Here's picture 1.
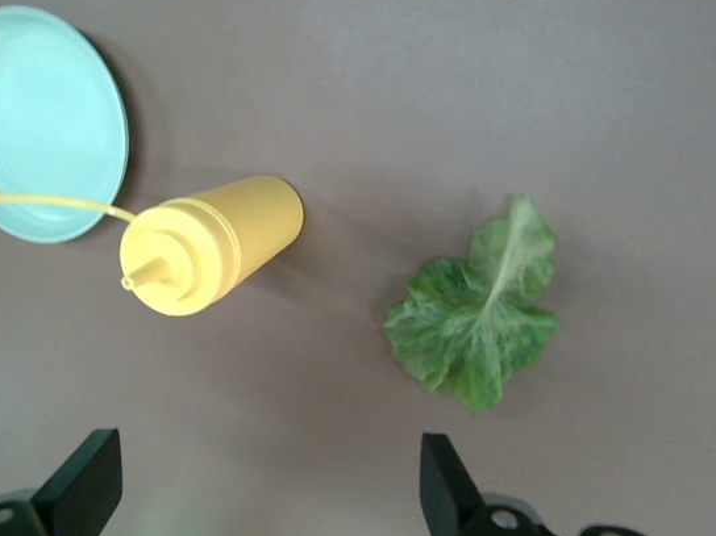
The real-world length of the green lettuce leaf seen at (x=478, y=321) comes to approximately 15.1cm.
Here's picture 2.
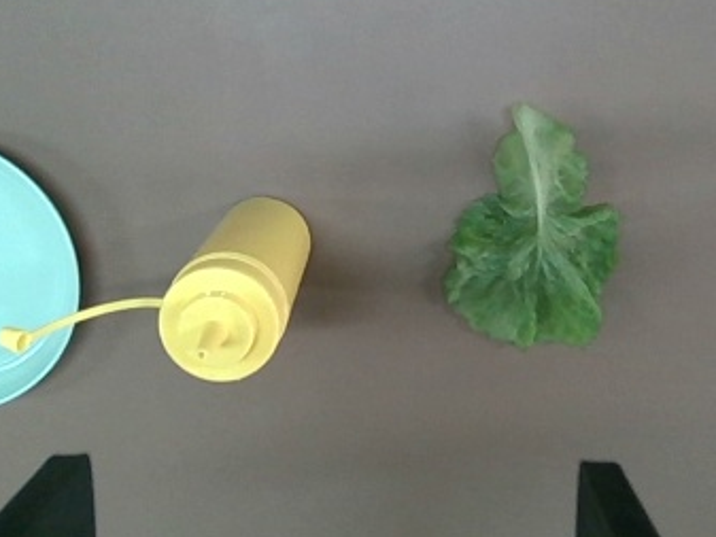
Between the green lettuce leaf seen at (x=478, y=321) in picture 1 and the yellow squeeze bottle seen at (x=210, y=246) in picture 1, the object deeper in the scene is the green lettuce leaf.
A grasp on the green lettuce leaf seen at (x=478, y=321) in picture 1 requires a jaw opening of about 10.7cm.
